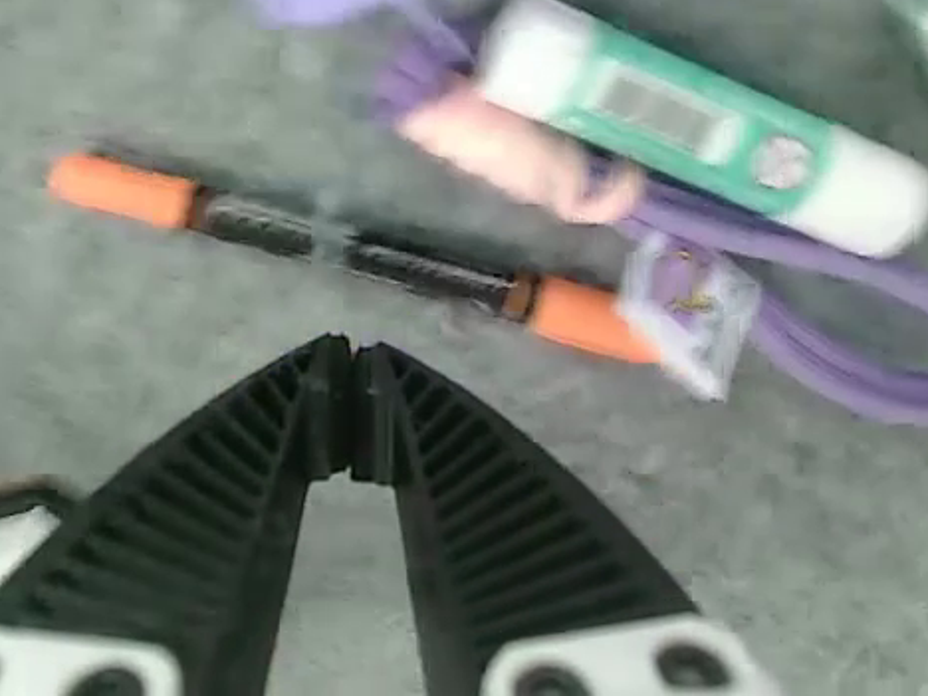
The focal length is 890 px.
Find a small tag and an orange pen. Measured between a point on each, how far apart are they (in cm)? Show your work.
Small tag: at (687, 298), depth ≈ 18.1 cm
Orange pen: at (562, 310), depth ≈ 18.1 cm
Offset across the image ≈ 2.5 cm
Depth offset = 18.1 - 18.1 = 0.0 cm
Distance = √(offset across the image² + depth offset²) = √(2.5² + 0.0²) = 2.5 cm
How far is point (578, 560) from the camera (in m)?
0.09
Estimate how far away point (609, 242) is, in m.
0.19
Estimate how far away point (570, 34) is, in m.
0.15
